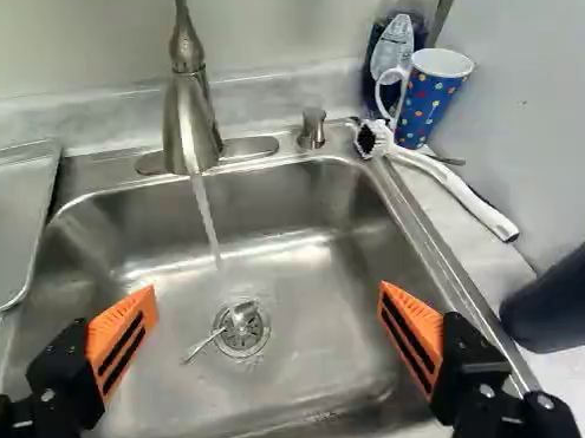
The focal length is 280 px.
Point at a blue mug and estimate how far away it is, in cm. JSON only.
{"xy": [436, 74], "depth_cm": 39.6}
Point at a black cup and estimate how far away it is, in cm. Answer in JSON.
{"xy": [578, 305], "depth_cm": 23.9}
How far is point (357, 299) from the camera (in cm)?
54.6
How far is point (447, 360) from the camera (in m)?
0.113
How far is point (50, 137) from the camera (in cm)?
49.8
